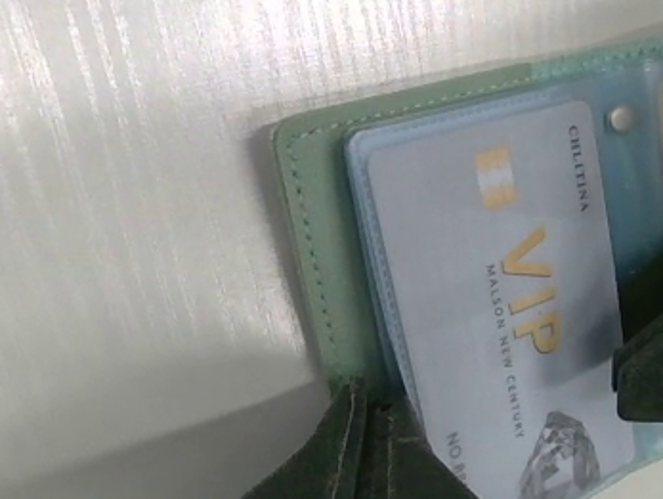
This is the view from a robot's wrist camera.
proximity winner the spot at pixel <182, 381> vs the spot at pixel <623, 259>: spot at pixel <182, 381>
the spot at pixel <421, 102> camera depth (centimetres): 14.7
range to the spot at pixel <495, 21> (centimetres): 15.4
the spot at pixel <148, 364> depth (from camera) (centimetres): 13.6
